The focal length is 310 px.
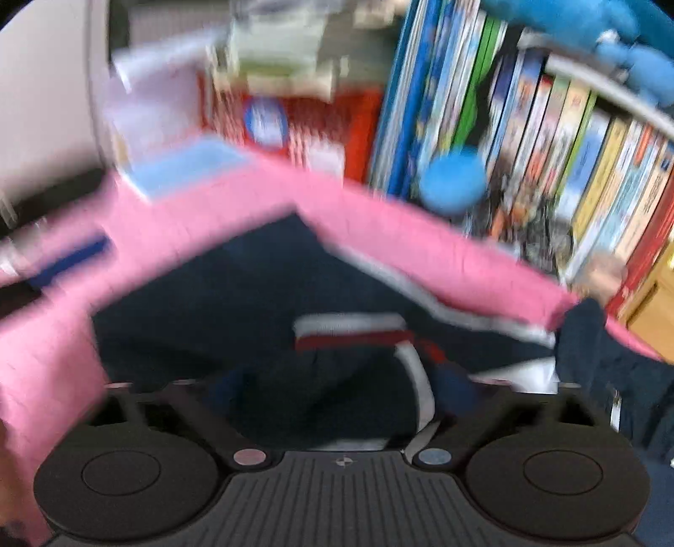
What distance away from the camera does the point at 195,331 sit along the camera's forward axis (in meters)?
0.203

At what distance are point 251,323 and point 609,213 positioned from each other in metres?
0.375

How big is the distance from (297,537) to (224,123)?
0.549m

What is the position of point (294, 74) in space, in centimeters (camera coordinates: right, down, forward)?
(-4.9, -21.3, 25.9)

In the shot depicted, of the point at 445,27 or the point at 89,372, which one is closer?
the point at 89,372

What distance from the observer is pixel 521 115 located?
257 mm

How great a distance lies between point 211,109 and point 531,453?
1.910 feet

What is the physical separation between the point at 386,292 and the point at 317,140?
0.244 m

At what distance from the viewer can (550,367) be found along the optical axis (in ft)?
0.634

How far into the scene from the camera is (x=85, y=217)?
291mm

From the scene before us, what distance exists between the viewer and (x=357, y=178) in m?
0.374

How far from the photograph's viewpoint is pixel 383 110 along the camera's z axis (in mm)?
313

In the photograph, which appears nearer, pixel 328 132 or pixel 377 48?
pixel 377 48

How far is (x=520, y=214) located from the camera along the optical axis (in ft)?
1.031

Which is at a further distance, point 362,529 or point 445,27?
point 445,27

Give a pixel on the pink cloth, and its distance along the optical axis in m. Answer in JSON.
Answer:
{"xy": [379, 236], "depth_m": 0.320}

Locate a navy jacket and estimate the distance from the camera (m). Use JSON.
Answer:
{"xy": [202, 303], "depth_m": 0.221}

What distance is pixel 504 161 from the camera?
0.295m

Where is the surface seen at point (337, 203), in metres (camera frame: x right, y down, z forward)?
(-0.007, -0.098, 0.354)
